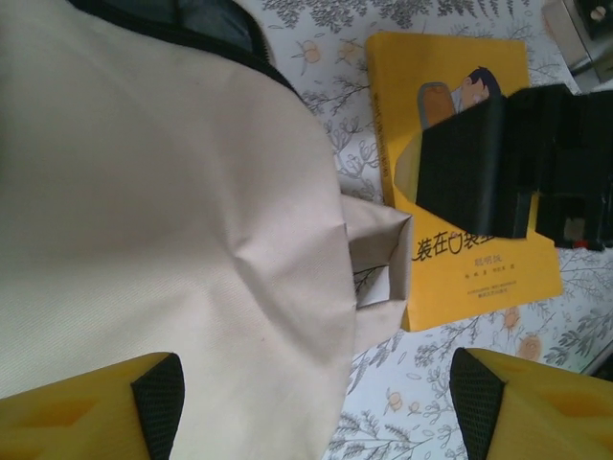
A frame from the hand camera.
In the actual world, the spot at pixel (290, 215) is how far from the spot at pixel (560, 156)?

~11.8 centimeters

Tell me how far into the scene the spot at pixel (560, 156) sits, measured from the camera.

~14.9 centimeters

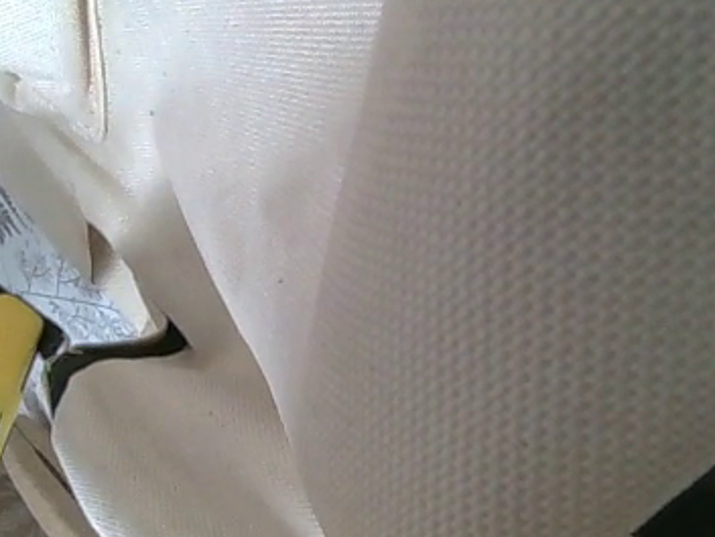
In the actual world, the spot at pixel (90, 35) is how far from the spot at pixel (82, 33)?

~0.2 centimeters

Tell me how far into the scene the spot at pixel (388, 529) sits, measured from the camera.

~6.4 centimeters

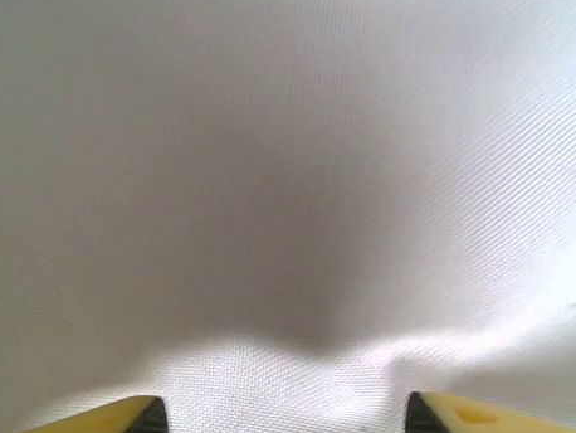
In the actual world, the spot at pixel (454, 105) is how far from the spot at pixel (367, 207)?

~3.2 centimeters

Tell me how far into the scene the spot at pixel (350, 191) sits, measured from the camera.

~12.3 centimeters

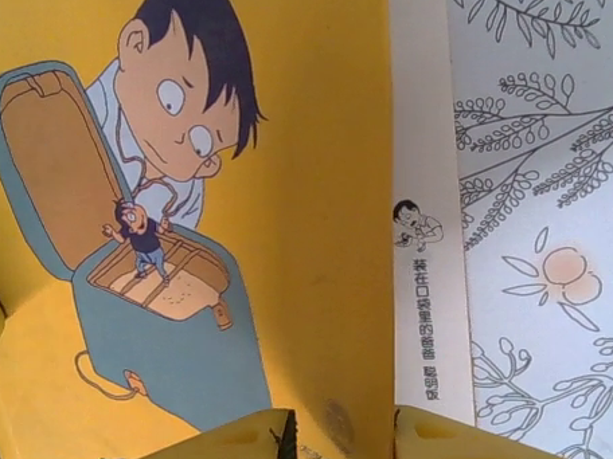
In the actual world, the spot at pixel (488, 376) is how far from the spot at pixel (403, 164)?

~6.4 centimeters

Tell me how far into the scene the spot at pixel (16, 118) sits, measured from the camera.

~13.0 centimeters

